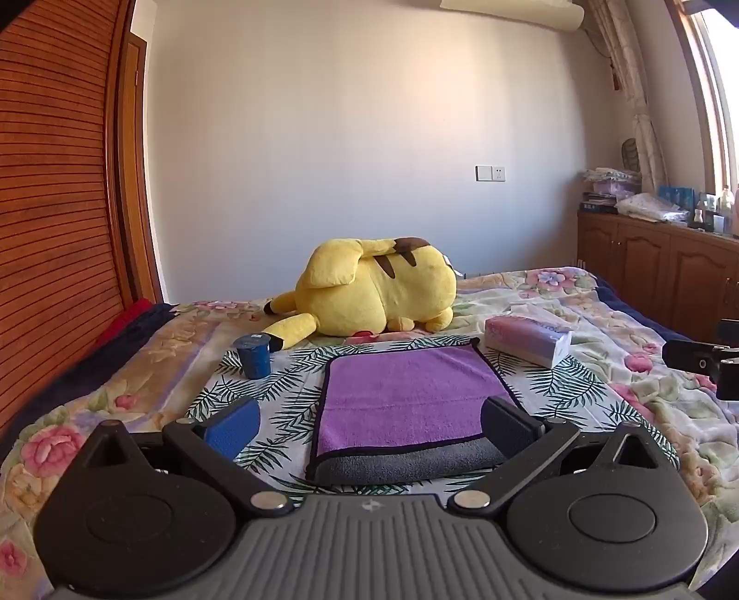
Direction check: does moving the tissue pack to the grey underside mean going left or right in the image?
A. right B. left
B

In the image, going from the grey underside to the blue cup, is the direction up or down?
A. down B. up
B

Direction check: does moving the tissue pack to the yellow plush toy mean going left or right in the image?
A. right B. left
B

